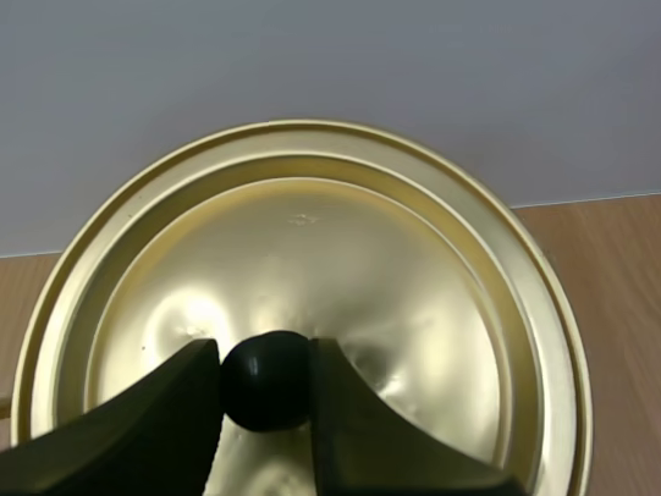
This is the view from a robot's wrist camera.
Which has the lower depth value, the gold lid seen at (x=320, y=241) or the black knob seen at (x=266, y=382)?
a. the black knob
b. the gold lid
a. the black knob
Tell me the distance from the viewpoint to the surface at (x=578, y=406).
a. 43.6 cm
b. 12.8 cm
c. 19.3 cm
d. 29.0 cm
b. 12.8 cm
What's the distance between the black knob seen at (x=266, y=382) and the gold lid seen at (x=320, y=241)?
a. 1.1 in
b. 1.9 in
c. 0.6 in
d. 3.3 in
b. 1.9 in
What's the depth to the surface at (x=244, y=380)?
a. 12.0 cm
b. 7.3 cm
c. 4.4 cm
a. 12.0 cm
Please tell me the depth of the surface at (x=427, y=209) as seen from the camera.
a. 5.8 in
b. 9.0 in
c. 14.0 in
a. 5.8 in
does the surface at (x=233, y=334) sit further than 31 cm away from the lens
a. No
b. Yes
a. No
